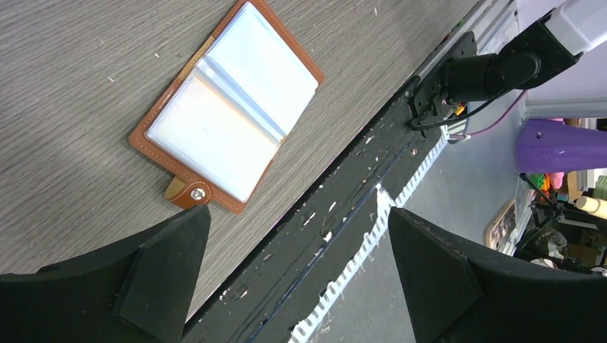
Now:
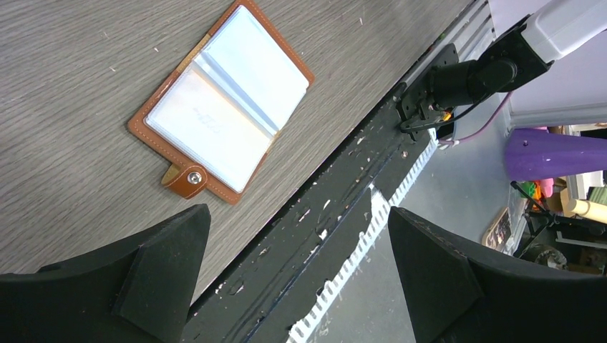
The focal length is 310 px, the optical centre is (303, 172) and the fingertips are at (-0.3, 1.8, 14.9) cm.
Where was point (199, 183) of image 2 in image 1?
[202, 198]
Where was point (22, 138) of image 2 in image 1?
[19, 157]
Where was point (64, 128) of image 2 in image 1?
[62, 144]
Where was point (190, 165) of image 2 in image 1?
[194, 181]
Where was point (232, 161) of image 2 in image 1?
[237, 169]
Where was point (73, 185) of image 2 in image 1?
[74, 203]
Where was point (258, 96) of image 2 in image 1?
[264, 100]
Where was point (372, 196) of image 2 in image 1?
[378, 196]
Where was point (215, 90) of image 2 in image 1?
[219, 96]
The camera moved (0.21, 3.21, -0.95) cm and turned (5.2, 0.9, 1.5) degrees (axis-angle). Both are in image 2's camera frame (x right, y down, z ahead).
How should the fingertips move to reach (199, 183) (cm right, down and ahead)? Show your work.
Same point in image 1: (202, 198)
Lens distortion: small
Without the rotation = (202, 198) rotated by (-5.2, -0.9, -1.5) degrees = (196, 230)
Parallax in y = 230 - 183 = 47 px
Pixels from centre = 230 - 172 = 58 px
Depth = (focal length * move down - pixels from centre * move ahead) / parallax = (310 * 3.21 - 58 * (-0.95)) / 47 = (995.1 - (-55.1)) / 47 = 1050.2 / 47 = 22.3 cm
Right of the camera = (x - centre x) * depth / focal length = (199 - 303) * 22.3 / 310 = -7.5 cm
Down from the camera = (y - centre y) * depth / focal length = (183 - 172) * 22.3 / 310 = 0.8 cm
Offset = (right, down, depth) - fingertips = (-7.5, 0.8, 22.3) - (-0.3, 1.8, 14.9) = (-7.2, -1.0, 7.4) cm
Would closing now pinch that exact spot? no
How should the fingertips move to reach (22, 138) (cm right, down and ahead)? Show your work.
Same point in image 1: (19, 157)
Lens distortion: small
Without the rotation = (19, 157) rotated by (-5.2, -0.9, -1.5) degrees = (10, 193)
Parallax in y = 193 - 138 = 55 px
Pixels from centre = 193 - 172 = 21 px
Depth = (focal length * move down - pixels from centre * move ahead) / parallax = (310 * 3.21 - 21 * (-0.95)) / 55 = (995.1 - (-19.95)) / 55 = 1015.05 / 55 = 18.5 cm
Right of the camera ~ -17.0 cm
Down from the camera ~ -2.1 cm
Offset = (right, down, depth) - fingertips = (-17.0, -2.1, 18.5) - (-0.3, 1.8, 14.9) = (-16.7, -3.9, 3.6) cm
Would closing now pinch that exact spot? no
